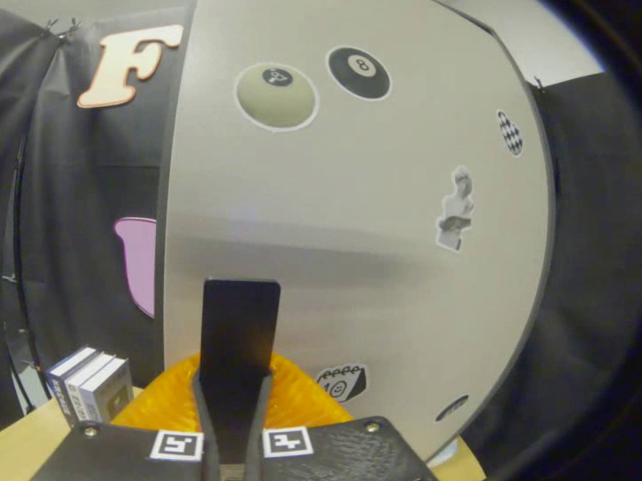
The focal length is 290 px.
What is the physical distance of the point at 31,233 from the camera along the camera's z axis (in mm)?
502

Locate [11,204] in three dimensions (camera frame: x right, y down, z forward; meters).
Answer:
(-0.865, -0.126, 0.472)

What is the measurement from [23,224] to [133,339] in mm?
507

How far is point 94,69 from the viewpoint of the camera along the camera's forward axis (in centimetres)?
50.2

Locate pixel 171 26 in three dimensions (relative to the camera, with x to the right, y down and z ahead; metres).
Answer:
(-0.346, -0.701, 0.518)

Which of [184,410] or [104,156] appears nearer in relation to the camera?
[184,410]

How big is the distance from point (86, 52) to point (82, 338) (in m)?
1.025

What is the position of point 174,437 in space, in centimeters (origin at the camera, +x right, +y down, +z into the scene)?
(-3.4, 6.4, 5.5)

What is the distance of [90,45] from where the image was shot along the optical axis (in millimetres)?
488

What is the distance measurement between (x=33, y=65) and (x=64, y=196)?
1.920 ft

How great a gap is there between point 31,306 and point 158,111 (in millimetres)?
742

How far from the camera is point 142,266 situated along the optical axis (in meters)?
0.573

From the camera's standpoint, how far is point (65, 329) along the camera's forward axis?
54.5 cm

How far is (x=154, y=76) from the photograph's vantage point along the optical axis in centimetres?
53.4

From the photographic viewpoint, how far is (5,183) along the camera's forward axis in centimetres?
43.9

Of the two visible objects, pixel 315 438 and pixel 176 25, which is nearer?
pixel 315 438

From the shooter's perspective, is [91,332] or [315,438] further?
[91,332]

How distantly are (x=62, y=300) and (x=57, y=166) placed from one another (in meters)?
0.437

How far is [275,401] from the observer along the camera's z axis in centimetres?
9.2

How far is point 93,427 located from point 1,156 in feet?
3.055

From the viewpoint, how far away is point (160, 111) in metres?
0.549
